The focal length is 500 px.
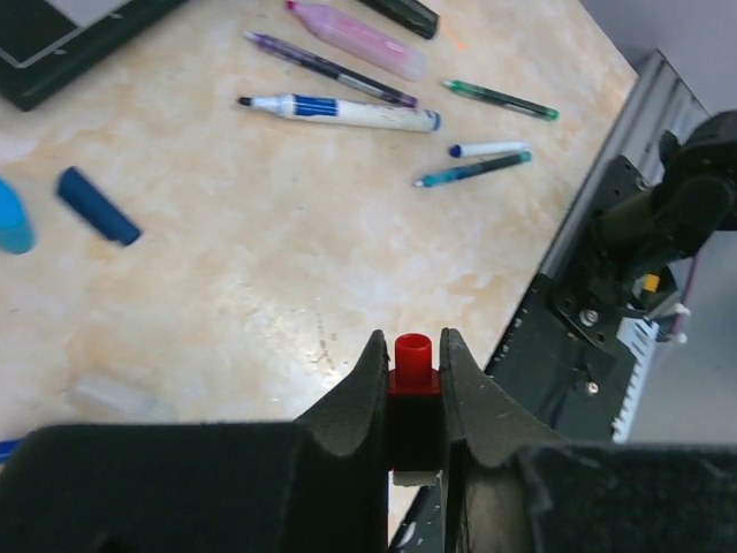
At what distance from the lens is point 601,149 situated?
462mm

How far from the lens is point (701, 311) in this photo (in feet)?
1.473

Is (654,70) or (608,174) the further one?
(654,70)

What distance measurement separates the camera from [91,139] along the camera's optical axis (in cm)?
26.0

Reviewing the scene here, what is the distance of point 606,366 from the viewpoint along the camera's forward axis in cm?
36.7

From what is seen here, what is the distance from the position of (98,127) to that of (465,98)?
0.842 feet

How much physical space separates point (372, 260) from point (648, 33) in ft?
1.637

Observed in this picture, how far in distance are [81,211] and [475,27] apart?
341mm

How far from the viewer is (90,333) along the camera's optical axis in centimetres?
23.7

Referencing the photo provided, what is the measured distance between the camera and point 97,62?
0.255 meters

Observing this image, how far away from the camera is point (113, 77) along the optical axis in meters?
0.273

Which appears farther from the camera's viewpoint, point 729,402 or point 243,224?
point 729,402

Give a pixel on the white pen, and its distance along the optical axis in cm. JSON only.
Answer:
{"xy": [342, 112], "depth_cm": 31.7}

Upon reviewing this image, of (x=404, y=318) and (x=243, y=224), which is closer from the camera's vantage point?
(x=243, y=224)

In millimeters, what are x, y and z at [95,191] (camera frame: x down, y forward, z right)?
(-39, 244, -126)

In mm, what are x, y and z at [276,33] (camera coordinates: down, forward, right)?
(-156, 327, -58)

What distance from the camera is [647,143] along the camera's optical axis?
19.43 inches

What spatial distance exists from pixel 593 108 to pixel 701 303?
219 millimetres

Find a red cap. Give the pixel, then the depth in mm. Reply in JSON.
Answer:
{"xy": [412, 361], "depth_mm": 118}
